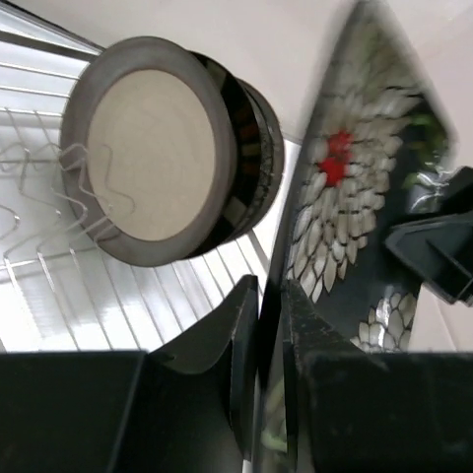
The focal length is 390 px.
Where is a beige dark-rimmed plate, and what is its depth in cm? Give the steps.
Pixel: (148, 160)
Endpoints: (120, 43), (172, 261)
Size in pixels = √((172 - 120)² + (261 - 43)²) = 224 px
Physical size ≈ 22.2 cm
Depth = focal length · physical size / size in pixels = 390 · 22.2 / 224 = 38.7 cm
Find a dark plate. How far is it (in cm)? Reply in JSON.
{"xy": [371, 165], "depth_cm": 21.1}
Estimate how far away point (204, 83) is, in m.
0.360
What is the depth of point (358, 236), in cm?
21.8
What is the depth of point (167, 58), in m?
0.367
